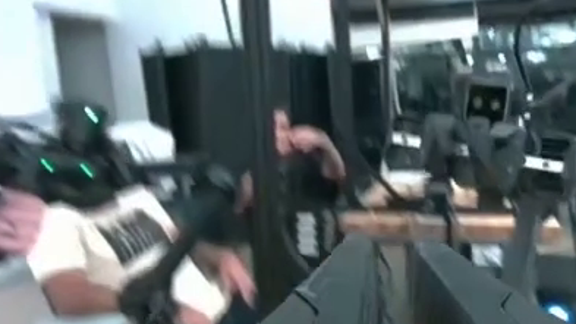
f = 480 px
[request] What's the camera's distance to pixel (394, 183)? Answer in m. Answer in a sentence.
[reply] In this image, the depth of pixel (394, 183) is roughly 2.06 m.
[request] What's the depth to pixel (447, 170)? Answer in m. Answer in a sentence.
[reply] Pixel (447, 170) sits 0.46 m from the camera.
[request] Pixel (216, 113) is how far from the camera? Answer in m. Answer in a sentence.
[reply] The z-distance from the camera to pixel (216, 113) is 3.44 m.
[request] which of pixel (311, 21) and pixel (122, 90) does the camera see from farther away
Answer in a sentence.
[reply] In terms of distance to the camera, between pixel (311, 21) and pixel (122, 90) the larger belongs to pixel (122, 90).
